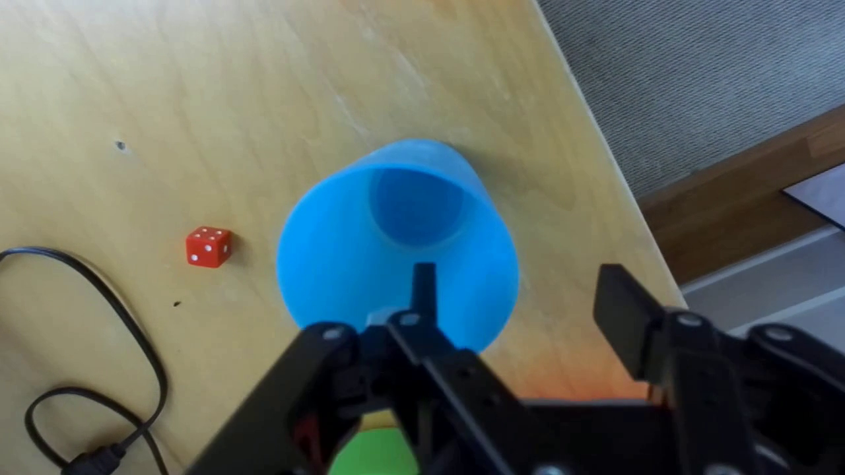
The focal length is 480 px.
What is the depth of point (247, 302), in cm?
25.9
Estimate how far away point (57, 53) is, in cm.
21.5
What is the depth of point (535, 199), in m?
0.225
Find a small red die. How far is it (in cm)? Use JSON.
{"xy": [209, 239], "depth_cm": 23.0}
